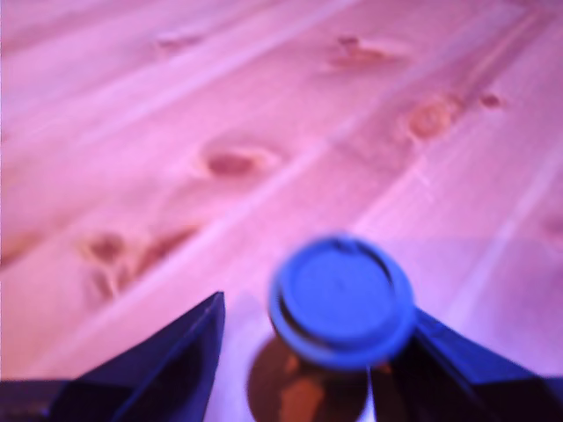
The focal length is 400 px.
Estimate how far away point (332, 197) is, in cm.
17.8
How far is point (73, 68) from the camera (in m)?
0.274
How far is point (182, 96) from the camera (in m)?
0.243
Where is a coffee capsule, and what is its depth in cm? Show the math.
Position in the image: (342, 300)
Edges: (293, 255), (394, 355)
Apparent span = sqrt((394 - 293)^2 + (355 - 255)^2) = 142 px
Actual span: about 3.4 cm
Distance = focal length * actual span / apparent span = 400 * 3.4 / 142 = 9.6 cm
